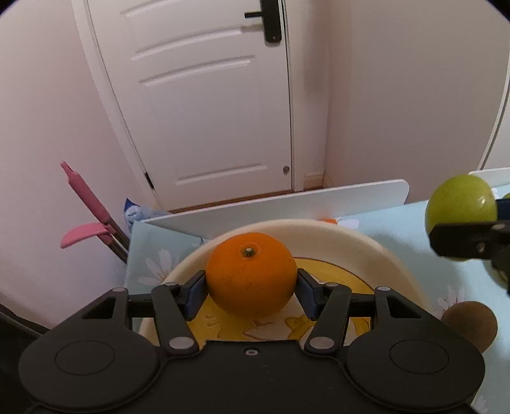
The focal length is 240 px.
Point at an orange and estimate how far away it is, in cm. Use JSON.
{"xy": [250, 270], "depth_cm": 12.2}
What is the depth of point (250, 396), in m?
0.04
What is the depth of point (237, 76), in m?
0.84
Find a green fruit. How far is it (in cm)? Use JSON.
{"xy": [448, 206], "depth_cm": 9.7}
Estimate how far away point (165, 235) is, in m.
0.19
